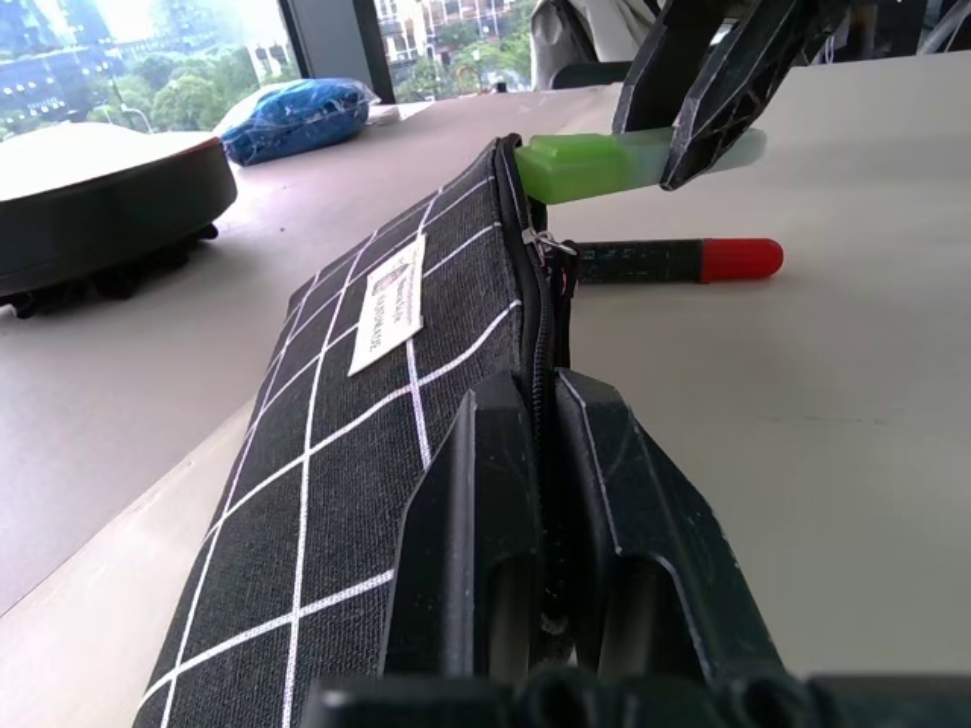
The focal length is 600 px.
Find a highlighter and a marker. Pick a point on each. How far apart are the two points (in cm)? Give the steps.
Highlighter: pixel (600, 161), depth ≈ 19.0 cm
Marker: pixel (674, 263), depth ≈ 25.7 cm
Offset across the image ≈ 5.0 cm
Depth offset = 25.7 - 19.0 = 6.7 cm
Straight-line distance = sqrt(offset across the image^2 + depth offset^2) = sqrt(5.0^2 + 6.7^2) = 8.4 cm
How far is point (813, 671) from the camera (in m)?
0.125
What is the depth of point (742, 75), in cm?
18.1
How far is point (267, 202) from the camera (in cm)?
50.0
